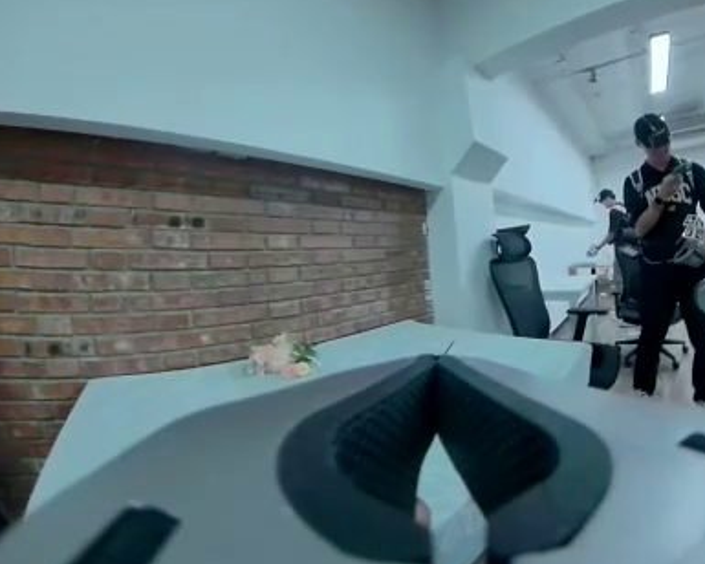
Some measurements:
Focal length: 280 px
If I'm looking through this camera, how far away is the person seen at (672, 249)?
760 mm.
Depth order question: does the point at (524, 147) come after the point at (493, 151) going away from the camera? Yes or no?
Yes.
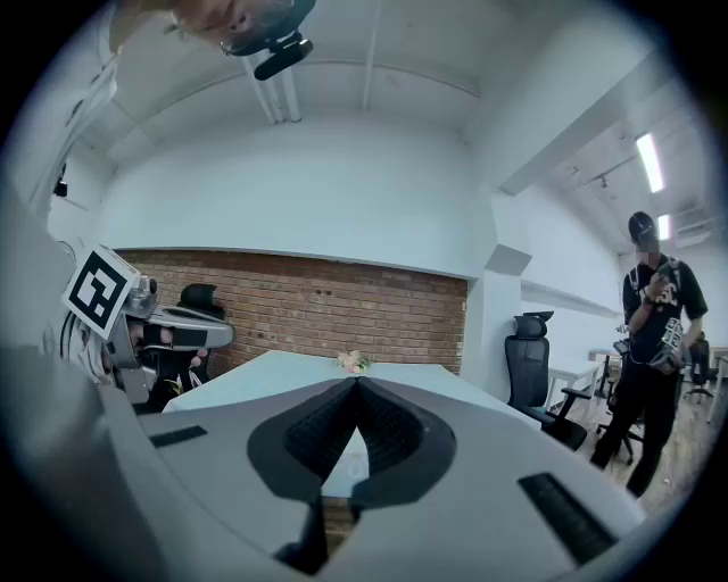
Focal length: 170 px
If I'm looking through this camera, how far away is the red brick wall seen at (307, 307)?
1136 mm.
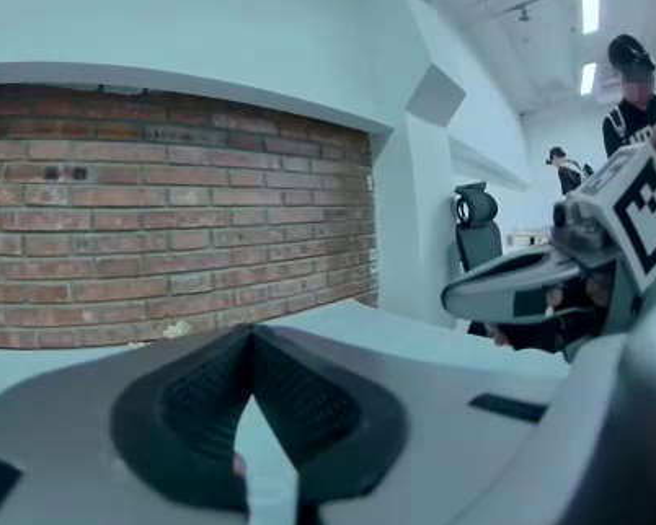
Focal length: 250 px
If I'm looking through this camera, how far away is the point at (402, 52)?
783 mm.
